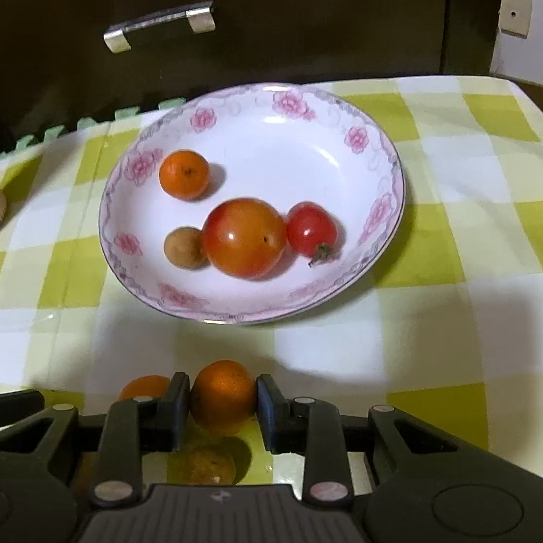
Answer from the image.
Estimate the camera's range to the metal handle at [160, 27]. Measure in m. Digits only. 0.22
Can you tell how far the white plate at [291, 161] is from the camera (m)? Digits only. 0.23
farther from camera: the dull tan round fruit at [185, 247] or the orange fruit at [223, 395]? dull tan round fruit
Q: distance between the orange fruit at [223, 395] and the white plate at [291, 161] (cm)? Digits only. 17
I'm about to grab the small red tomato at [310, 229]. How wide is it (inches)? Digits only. 1
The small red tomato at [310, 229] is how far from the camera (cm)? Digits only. 18
